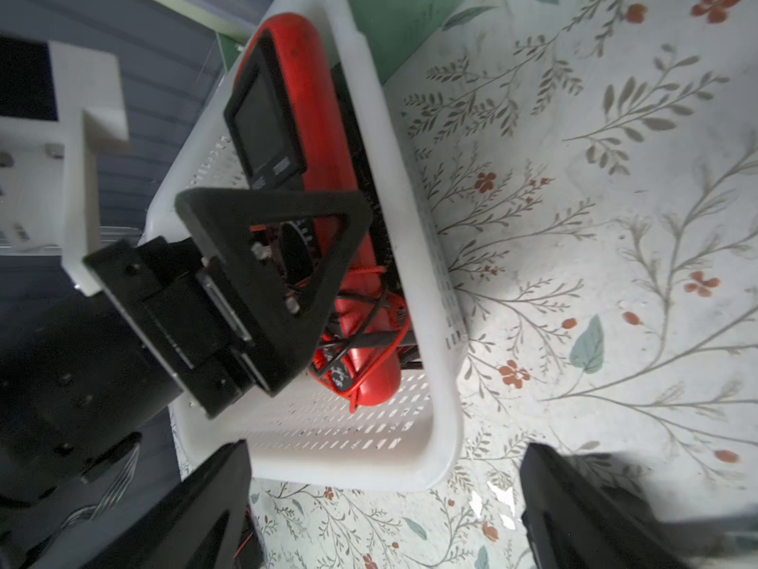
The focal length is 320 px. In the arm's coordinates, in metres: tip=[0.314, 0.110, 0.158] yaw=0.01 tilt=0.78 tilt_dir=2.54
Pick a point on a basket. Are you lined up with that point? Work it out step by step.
Basket: pixel (440, 394)
Spot straight below the gripper: (535, 351)
Offset right in the image ≈ -0.010 m
Offset up in the image ≈ 0.003 m
Image right, in the arm's axes = (cos(yaw), sin(yaw)) = (cos(0.01), sin(0.01)) = (1.000, 0.010)
Image up, in the arm's axes = (-sin(yaw), cos(yaw)) = (-0.010, 1.000)
Move = offset right × image right + offset up × image up = -0.010 × (1.000, 0.010) + 0.003 × (-0.010, 1.000) = (-0.010, 0.003) m
Goal = tip + move = (0.314, 0.110) + (-0.010, 0.003) = (0.304, 0.113) m
Length of the move = √((-0.010)² + 0.003²) = 0.010 m
Lined up (within 0.02 m)? 0.010 < 0.02, so yes
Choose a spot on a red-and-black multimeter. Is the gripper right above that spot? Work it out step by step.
Red-and-black multimeter: pixel (321, 123)
Spot straight below the gripper: (535, 351)
Offset right in the image ≈ -0.070 m
Offset up in the image ≈ 0.120 m
Image right, in the arm's axes = (cos(yaw), sin(yaw)) = (cos(0.01), sin(0.01)) = (1.000, 0.010)
Image up, in the arm's axes = (-sin(yaw), cos(yaw)) = (-0.010, 1.000)
Move = offset right × image right + offset up × image up = -0.070 × (1.000, 0.010) + 0.120 × (-0.010, 1.000) = (-0.071, 0.119) m
Goal = tip + move = (0.314, 0.110) + (-0.071, 0.119) = (0.243, 0.229) m
Length of the move = √((-0.071)² + 0.119²) = 0.139 m
Lined up (within 0.02 m)? 0.139 ≥ 0.02, so no
